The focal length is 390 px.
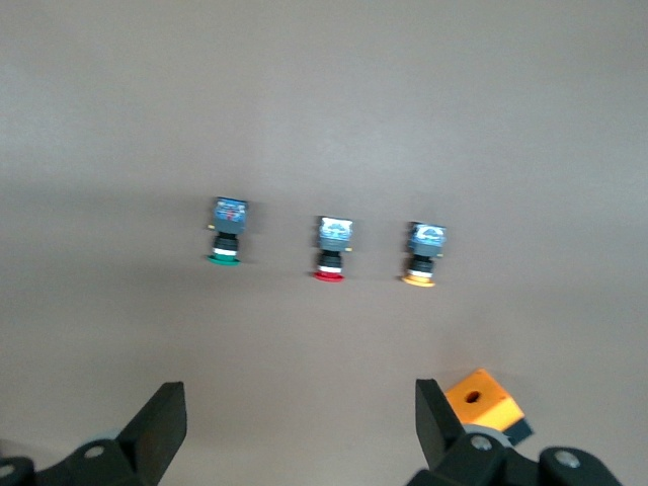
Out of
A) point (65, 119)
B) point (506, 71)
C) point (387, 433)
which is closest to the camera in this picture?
point (65, 119)

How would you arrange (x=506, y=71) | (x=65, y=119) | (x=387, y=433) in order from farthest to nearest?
(x=387, y=433) > (x=506, y=71) > (x=65, y=119)

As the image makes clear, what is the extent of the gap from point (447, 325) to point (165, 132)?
42.9 centimetres

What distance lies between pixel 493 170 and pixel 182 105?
0.385 metres

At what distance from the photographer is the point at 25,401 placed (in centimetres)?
48.9

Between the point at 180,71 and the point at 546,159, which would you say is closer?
the point at 180,71

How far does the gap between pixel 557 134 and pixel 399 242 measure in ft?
0.798

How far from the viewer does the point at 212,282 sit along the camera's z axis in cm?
48.7

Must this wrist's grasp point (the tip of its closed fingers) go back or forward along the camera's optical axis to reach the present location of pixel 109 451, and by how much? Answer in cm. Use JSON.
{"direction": "back", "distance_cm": 6.0}

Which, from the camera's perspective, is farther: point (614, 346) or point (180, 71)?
point (614, 346)

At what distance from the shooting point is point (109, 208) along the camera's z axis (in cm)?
46.0

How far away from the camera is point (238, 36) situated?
43.9cm

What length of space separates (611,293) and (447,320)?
0.237 m

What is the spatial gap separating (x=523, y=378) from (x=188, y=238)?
19.50 inches

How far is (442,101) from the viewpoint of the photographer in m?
0.473

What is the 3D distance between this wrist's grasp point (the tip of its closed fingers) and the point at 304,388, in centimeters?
38.5

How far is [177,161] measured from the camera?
458 mm

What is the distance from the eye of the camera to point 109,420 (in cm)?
50.5

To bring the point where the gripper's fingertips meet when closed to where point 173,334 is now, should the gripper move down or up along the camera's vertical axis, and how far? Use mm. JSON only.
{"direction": "down", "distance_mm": 54}

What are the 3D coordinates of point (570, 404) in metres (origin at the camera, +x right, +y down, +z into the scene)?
(0.357, 0.234, 0.567)

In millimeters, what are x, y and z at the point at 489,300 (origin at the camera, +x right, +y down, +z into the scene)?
(219, 75, 526)

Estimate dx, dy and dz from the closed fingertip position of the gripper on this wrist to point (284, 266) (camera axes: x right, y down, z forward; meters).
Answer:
(-0.042, -0.032, 0.328)

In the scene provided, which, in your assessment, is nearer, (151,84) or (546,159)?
(151,84)

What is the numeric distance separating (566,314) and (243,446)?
481 millimetres

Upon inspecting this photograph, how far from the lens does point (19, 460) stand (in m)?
0.100

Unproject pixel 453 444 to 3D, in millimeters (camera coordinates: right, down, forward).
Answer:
(36, 57, 111)

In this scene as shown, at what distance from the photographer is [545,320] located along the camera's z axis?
0.539 m
